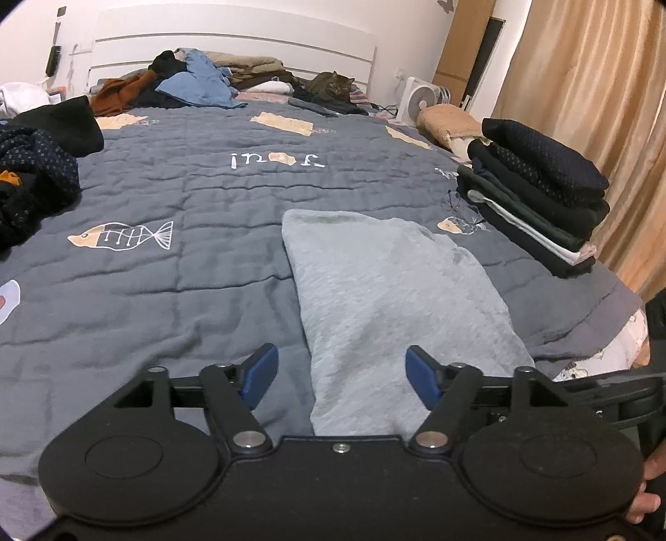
Where along the depth axis is the tabby cat seen at <333, 85>, counting from the camera, in m?

1.350

What's the range from the camera to the point at <391, 359>, in m?

0.240

Estimate the distance between the camera and the bed seen at <175, 258>. Use m.

0.296

